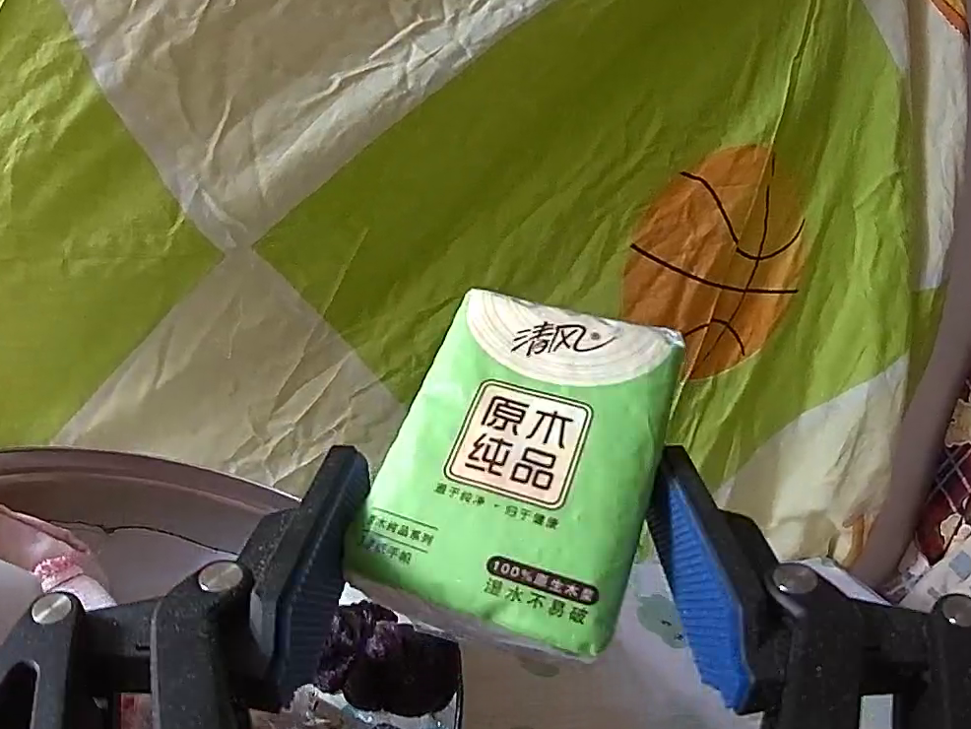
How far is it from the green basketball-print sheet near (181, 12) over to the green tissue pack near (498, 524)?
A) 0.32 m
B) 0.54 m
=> A
